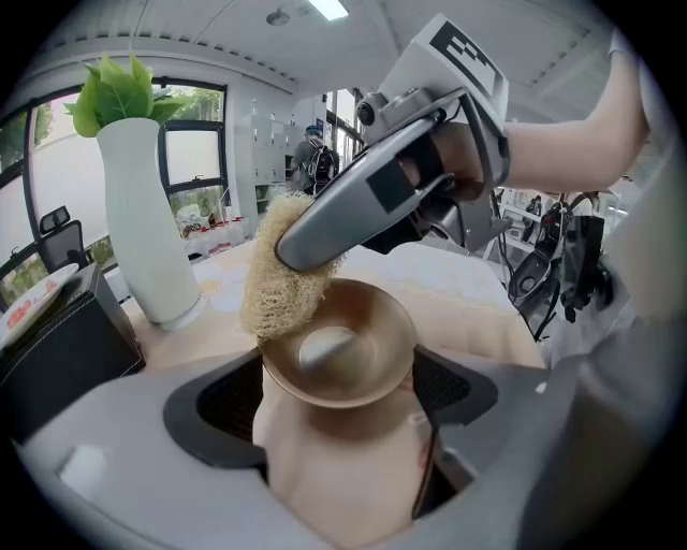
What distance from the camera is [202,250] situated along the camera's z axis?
1.740 metres

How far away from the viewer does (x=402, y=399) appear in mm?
103

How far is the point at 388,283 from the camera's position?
0.259 m

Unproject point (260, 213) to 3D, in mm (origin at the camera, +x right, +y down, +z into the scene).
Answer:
(-1231, -902, 2299)

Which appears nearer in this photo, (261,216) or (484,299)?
(484,299)

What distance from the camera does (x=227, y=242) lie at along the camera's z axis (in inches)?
80.39

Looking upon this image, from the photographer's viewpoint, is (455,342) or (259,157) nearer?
(455,342)

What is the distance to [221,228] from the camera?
6.285 feet

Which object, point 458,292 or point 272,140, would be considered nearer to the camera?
point 458,292

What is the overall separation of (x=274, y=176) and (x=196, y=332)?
266.4 centimetres

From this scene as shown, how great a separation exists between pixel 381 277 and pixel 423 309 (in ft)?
0.301

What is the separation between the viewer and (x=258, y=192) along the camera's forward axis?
2.137 m

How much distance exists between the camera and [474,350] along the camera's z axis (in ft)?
0.458

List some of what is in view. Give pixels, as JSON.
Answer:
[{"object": "straw-coloured scrubber", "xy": [274, 280]}, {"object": "golden-brown bowl", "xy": [338, 355]}, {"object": "white vase", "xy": [145, 231]}]

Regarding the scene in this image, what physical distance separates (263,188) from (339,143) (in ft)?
13.293

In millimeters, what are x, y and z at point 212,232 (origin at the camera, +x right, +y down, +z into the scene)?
(-1703, -512, 1803)

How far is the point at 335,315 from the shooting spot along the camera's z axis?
16.5 centimetres

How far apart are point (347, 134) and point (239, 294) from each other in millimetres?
6836
